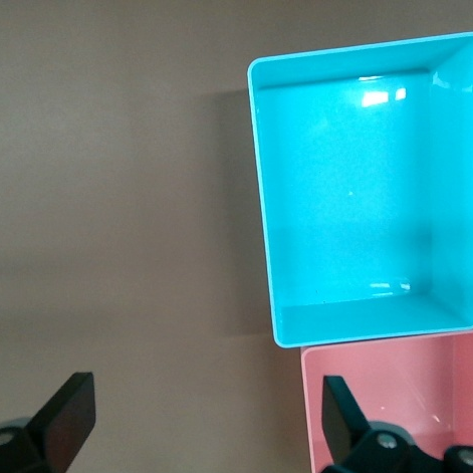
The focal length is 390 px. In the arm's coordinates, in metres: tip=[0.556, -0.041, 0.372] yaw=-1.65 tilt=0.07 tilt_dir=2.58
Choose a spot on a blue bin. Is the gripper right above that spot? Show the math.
Blue bin: at (370, 131)
Going straight down, the gripper lands at: (236, 236)
Error right in the picture ≈ 0.176 m
Error up in the picture ≈ 0.137 m
Picture right, in the arm's axes = (cos(yaw), sin(yaw)) = (cos(-1.65), sin(-1.65)) = (-0.079, -0.997)
Picture up, in the arm's axes = (-sin(yaw), cos(yaw)) = (0.997, -0.079)
Move = error right · picture right + error up · picture up = 0.176 · (-0.079, -0.997) + 0.137 · (0.997, -0.079) = (0.123, -0.186) m
Target = tip + move = (0.556, -0.041) + (0.123, -0.186) = (0.679, -0.227) m
Distance to move = √(0.123² + (-0.186)²) = 0.223 m
Lined up (within 0.02 m)? 0.223 ≥ 0.02, so no
